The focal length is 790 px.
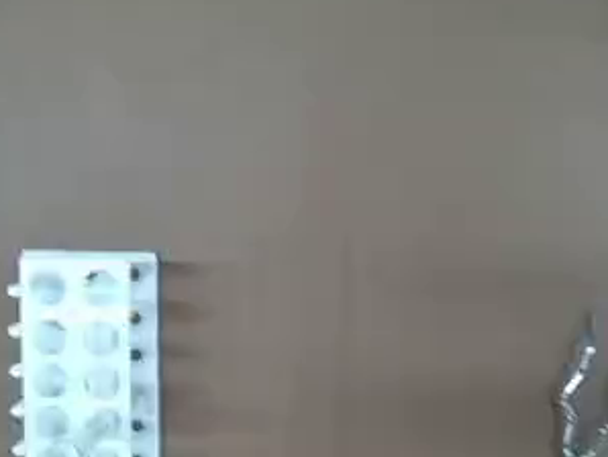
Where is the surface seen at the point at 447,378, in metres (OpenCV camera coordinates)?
(0.110, 0.115, 0.596)

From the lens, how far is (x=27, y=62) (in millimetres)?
598

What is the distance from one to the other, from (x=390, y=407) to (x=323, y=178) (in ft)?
0.592

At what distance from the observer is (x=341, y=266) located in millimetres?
596

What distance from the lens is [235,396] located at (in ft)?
1.967

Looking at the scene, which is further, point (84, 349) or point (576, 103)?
point (576, 103)

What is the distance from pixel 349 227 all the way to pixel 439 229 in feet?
0.219

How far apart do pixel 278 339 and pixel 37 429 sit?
0.612ft

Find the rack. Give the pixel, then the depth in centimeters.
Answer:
(84,421), 50.4 centimeters

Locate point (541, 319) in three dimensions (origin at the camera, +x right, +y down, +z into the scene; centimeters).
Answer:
(18.0, 6.9, 59.4)

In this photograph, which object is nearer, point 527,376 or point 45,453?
point 45,453

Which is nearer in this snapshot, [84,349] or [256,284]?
[84,349]

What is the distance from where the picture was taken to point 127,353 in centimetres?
50.6

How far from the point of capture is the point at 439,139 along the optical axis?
0.593 m

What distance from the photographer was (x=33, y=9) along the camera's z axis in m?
0.597

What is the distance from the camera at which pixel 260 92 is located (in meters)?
0.595

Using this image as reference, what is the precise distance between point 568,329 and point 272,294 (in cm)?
22.5

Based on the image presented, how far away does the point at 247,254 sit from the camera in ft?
1.959
